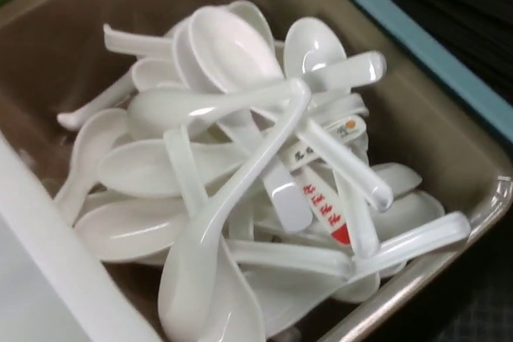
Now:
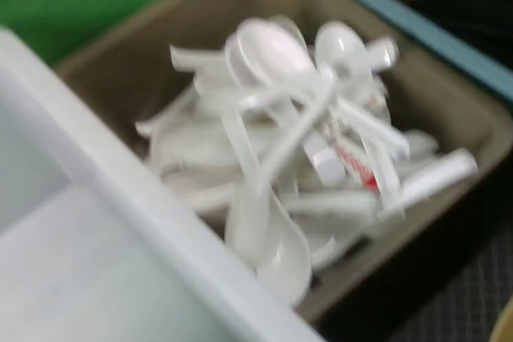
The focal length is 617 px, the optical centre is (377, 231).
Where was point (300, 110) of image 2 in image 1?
[261, 129]
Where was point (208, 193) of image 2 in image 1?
[141, 236]
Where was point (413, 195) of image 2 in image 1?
[393, 261]
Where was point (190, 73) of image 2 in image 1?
[129, 57]
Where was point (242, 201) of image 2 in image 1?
[184, 249]
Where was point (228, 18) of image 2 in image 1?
out of view
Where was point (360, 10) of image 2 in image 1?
[343, 8]
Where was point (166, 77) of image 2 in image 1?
[97, 55]
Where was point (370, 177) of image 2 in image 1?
[341, 226]
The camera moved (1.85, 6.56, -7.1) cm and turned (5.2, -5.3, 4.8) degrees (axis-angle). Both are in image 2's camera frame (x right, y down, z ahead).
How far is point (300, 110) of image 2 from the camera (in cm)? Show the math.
In image 1: (261, 129)
Lens distortion: small
Without the rotation = (261, 129) rotated by (-5.2, 5.3, -4.8) degrees = (314, 194)
Disparity in y = 194 − 110 = 84 px
Pixels from centre = 194 − 231 = -37 px
Depth = (focal length × move down − pixels from centre × move ahead) / disparity = (617 × 6.56 − (-37) × (-7.1)) / 84 = (4047.52 − 262.7) / 84 = 3784.82 / 84 = 45.1 cm
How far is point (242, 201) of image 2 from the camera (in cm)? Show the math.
In image 1: (184, 249)
Lens distortion: small
Without the rotation = (184, 249) rotated by (-5.2, 5.3, -4.8) degrees = (248, 318)
Disparity in y = 318 − 201 = 117 px
Pixels from centre = 318 − 231 = 87 px
Depth = (focal length × move down − pixels from centre × move ahead) / disparity = (617 × 6.56 − 87 × (-7.1)) / 117 = (4047.52 − (-617.7)) / 117 = 4665.22 / 117 = 39.9 cm
